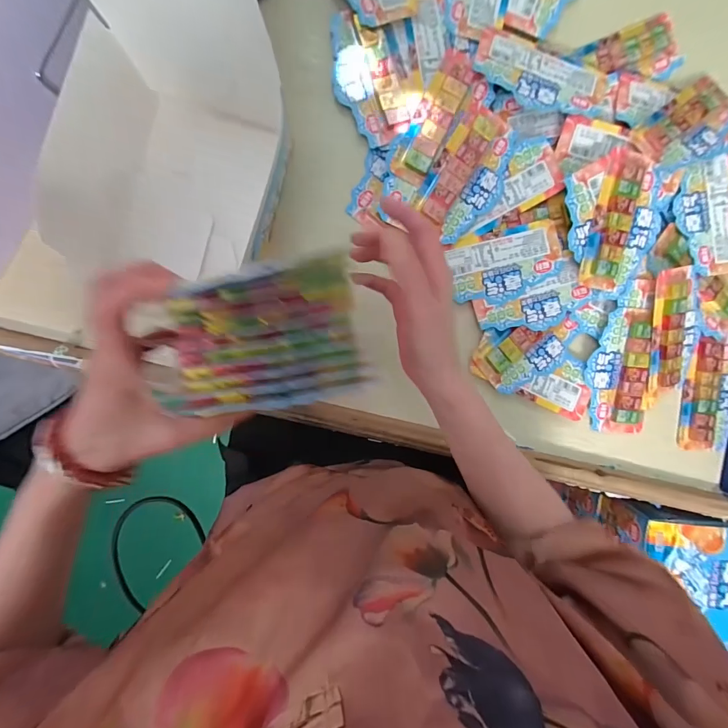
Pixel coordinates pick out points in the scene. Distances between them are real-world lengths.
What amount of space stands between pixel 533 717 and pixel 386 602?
7.4 cm

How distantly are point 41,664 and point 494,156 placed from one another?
0.559 meters

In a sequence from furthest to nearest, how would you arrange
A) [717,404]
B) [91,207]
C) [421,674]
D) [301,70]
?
[717,404] > [301,70] > [91,207] > [421,674]

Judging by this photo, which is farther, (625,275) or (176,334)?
(625,275)

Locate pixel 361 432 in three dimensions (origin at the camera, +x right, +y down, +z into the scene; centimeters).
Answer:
(-0.3, 7.8, 43.1)

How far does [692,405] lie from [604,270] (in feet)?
0.678

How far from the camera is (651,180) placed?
1.348 feet

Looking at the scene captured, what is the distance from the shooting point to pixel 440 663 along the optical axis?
0.166m

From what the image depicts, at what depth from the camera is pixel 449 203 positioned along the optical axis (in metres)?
0.403

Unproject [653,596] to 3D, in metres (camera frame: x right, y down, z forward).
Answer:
(0.200, 0.161, 0.261)

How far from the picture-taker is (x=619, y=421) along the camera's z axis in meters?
0.444

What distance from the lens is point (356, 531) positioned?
255 millimetres

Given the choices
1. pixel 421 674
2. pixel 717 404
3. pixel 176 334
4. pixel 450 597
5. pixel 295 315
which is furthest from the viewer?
pixel 717 404

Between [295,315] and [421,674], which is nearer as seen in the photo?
[421,674]

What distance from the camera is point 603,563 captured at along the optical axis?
0.285 m

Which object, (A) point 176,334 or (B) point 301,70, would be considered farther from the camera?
(B) point 301,70

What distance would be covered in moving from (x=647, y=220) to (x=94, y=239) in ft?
1.882

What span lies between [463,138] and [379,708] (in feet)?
1.522

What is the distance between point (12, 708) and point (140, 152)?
44.3 cm

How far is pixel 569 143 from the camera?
16.30 inches

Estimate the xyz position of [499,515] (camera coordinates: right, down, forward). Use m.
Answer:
(0.113, 0.127, 0.315)

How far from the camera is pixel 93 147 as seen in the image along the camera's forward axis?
0.338m

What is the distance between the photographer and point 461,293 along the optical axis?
427 millimetres
